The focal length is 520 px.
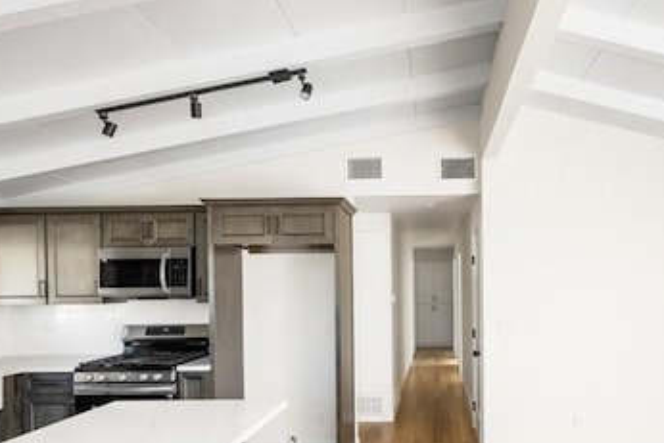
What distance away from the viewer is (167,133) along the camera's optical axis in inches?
169

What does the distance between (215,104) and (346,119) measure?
3.48ft

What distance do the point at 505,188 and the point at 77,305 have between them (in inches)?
158

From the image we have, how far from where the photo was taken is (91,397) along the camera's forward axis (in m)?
4.41

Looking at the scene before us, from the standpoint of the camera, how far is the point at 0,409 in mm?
4391

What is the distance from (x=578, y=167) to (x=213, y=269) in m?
3.12

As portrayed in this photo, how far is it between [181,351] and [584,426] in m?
3.59

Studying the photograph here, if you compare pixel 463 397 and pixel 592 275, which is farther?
pixel 463 397

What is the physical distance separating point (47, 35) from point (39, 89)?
0.61 m

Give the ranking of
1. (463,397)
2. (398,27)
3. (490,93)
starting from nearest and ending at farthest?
(398,27), (490,93), (463,397)

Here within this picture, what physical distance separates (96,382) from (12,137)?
1859 millimetres

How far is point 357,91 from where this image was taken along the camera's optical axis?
397 centimetres

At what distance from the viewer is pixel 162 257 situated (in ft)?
15.2

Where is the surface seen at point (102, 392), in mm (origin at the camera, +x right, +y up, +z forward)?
(-1739, -1363, 4343)

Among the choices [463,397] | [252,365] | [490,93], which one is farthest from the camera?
[463,397]

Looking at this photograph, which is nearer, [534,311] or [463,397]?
[534,311]

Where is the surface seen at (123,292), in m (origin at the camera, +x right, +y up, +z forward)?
(-1.67, -0.63, 4.69)

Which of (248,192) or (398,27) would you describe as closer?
(398,27)

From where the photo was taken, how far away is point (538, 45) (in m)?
2.33

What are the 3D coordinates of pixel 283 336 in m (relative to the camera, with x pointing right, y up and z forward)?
(-0.39, -1.02, 4.61)

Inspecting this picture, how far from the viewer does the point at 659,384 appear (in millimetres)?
3824

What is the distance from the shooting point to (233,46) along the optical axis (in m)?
3.14

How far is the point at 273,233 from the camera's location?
13.7 feet
